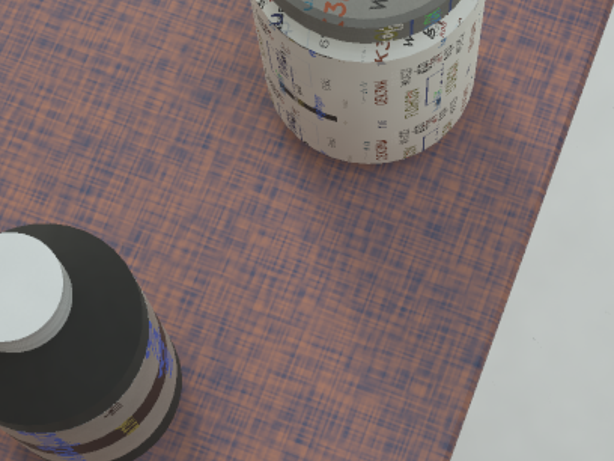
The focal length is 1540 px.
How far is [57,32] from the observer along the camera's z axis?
0.58 m

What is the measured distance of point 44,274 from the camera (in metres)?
0.42

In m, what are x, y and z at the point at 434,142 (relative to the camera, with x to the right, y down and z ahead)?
(0.046, -0.032, 0.555)

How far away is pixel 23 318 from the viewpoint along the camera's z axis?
41.6cm

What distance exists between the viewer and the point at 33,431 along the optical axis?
45.7 cm

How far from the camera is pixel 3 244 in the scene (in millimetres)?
422

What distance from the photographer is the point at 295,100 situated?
1.712 ft

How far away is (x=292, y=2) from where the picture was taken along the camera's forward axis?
0.45 meters

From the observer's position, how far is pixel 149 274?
55.3 centimetres

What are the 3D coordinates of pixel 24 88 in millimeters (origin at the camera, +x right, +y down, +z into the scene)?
(-103, -52, 577)

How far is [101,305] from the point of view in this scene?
44.2 cm

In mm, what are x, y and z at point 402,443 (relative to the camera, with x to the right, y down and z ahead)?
(33, 73, 531)
